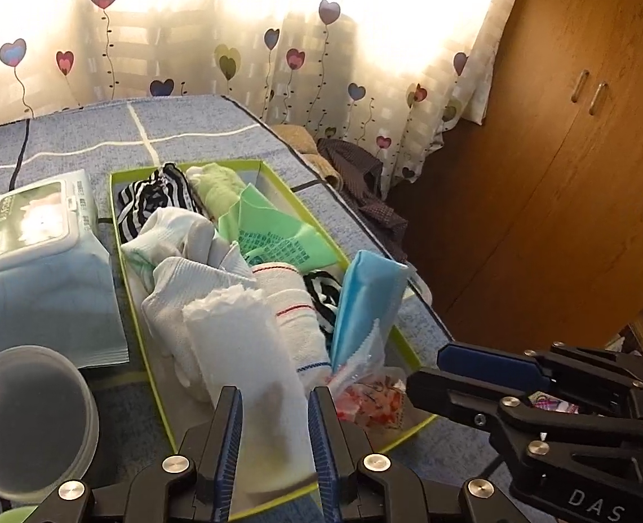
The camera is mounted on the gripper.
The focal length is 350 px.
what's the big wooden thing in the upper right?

a wooden cabinet or wardrobe

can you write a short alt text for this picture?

Black robot grippers reach toward an open box of folded and rolled cloths on a blue cover.

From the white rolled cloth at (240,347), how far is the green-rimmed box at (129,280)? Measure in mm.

~89 mm.

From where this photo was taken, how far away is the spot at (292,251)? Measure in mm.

~234 mm.

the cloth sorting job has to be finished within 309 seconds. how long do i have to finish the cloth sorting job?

309 seconds

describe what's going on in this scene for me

An open box with a green rim sits on a blue cover with white lines, filled with rolled and bunched cloths. A pale blue pack and a translucent round container are to its left, and black gripper parts are in the foreground. Behind it there's a bright curtain printed with hearts and a wooden cabinet.

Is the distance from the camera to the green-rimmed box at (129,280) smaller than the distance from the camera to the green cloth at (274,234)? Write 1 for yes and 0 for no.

1

